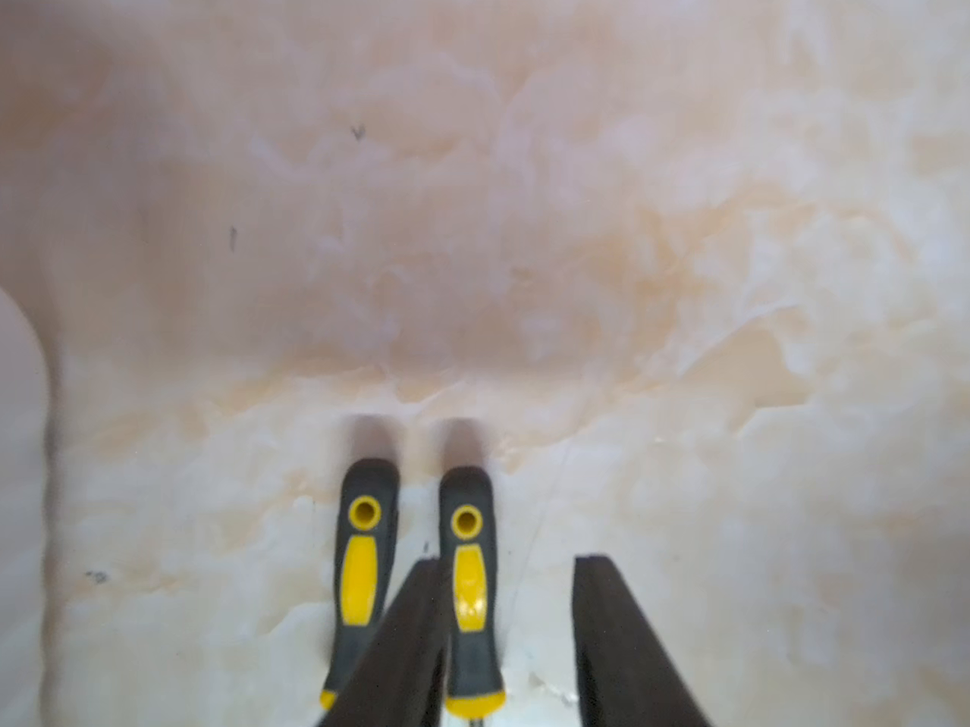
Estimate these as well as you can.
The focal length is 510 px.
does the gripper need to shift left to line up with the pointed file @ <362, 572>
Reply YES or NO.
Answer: YES
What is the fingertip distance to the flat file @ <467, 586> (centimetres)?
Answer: 4.8cm
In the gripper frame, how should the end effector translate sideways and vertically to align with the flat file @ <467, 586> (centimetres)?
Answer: left: 1.1cm; down: 3.8cm
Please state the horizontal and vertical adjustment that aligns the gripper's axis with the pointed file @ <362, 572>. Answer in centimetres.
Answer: left: 3.9cm; down: 3.4cm
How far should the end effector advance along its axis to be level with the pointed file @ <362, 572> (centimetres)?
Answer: 2.7cm
